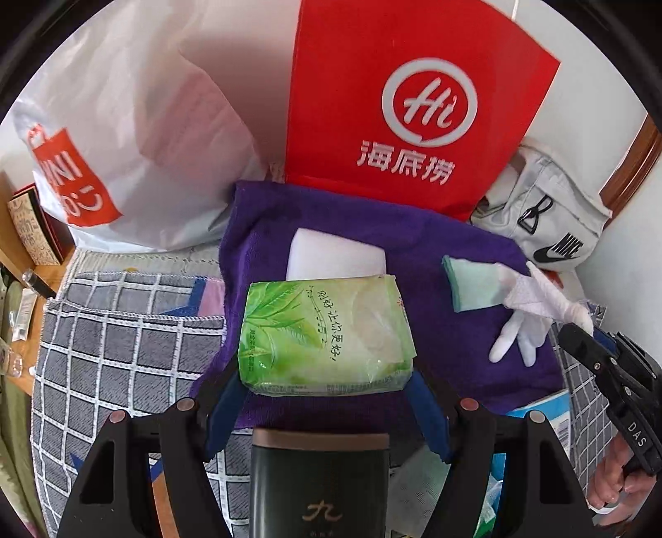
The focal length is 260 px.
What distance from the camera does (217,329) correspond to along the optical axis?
0.648 ft

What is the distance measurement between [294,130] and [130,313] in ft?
0.725

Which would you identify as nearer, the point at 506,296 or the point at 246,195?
the point at 246,195

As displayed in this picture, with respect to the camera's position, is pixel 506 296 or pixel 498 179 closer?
pixel 506 296

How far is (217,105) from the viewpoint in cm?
14.2

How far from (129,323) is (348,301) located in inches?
8.01

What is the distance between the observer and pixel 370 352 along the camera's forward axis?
10.2cm

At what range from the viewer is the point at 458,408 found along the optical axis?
71 mm

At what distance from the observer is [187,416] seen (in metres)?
0.066

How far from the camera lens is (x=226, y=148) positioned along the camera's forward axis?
0.170m

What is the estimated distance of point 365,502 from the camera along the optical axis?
4.05 inches

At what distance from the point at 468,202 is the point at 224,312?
282 millimetres

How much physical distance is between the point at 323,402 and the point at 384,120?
0.219 metres

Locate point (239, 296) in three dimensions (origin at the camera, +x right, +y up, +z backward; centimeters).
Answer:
(-6.5, -0.7, -18.1)

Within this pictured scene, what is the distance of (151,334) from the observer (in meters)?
0.182

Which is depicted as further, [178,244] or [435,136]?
[178,244]

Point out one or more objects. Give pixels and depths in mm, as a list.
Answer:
- green plastic tissue pack (327, 335): 105 mm
- purple towel (372, 232): 253 mm
- red bag (406, 104): 158 mm

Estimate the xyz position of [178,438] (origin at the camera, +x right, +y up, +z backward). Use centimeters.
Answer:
(-4.4, -4.4, -5.6)
